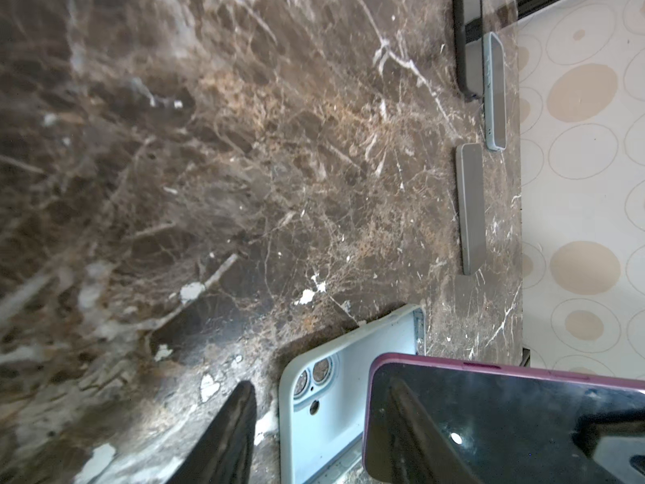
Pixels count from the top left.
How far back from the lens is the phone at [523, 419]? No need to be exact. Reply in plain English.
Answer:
The estimated depth of the phone at [523, 419] from the camera is 5 inches.
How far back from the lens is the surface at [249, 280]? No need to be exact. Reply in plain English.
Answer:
The estimated depth of the surface at [249, 280] from the camera is 5 inches.
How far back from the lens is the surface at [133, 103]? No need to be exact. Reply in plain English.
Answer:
The estimated depth of the surface at [133, 103] from the camera is 4 inches.
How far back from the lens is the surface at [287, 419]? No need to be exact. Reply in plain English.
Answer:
The estimated depth of the surface at [287, 419] from the camera is 5 inches.
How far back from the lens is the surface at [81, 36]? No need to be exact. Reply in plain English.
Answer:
The estimated depth of the surface at [81, 36] from the camera is 3 inches.
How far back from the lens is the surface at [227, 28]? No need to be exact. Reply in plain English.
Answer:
The estimated depth of the surface at [227, 28] from the camera is 5 inches.
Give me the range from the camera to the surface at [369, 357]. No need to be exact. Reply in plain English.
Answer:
Relative to the camera, the surface at [369, 357] sits at a depth of 8 inches.
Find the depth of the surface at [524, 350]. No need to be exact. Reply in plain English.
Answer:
Relative to the camera, the surface at [524, 350] sits at a depth of 25 inches.
